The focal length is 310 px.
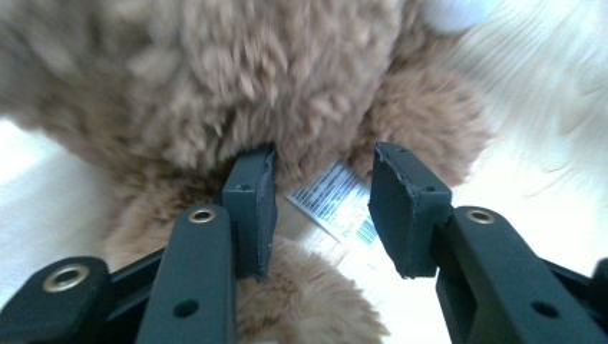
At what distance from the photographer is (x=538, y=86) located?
0.764ft

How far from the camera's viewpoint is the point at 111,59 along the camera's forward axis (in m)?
0.065

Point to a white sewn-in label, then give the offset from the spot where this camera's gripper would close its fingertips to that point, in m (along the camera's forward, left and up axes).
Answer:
(337,205), offset (0.047, -0.007, -0.015)

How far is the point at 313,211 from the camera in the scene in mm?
155

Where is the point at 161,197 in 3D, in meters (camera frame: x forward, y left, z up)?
(0.102, 0.047, -0.008)

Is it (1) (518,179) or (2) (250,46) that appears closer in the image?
(2) (250,46)

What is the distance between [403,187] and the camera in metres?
0.080

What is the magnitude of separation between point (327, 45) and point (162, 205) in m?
0.072

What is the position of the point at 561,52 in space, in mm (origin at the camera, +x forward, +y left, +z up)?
(258, -214, 100)

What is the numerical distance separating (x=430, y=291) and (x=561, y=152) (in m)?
0.144

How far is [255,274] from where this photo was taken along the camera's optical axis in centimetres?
8.2

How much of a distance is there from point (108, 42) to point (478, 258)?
8.5 centimetres

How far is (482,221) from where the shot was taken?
70 millimetres

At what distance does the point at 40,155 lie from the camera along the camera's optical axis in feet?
0.466

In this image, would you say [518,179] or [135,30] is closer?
[135,30]

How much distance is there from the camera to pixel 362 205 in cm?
16.1

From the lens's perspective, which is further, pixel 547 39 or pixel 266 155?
pixel 547 39

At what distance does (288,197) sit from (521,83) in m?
0.202
